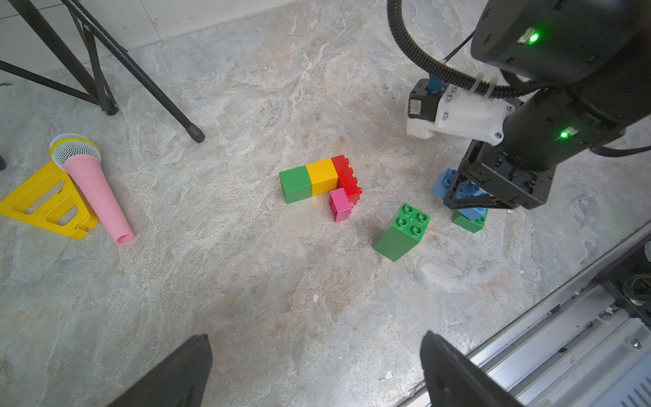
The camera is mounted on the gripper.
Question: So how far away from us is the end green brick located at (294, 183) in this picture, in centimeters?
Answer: Roughly 30.2 cm from the viewpoint.

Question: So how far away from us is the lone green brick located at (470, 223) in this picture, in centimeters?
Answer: Roughly 29.1 cm from the viewpoint.

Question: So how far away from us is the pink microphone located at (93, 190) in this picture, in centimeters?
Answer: Roughly 30.0 cm from the viewpoint.

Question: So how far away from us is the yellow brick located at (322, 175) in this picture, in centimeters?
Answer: Roughly 30.7 cm from the viewpoint.

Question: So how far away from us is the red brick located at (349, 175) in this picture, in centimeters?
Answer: Roughly 30.6 cm from the viewpoint.

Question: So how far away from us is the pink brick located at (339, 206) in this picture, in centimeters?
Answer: Roughly 28.9 cm from the viewpoint.

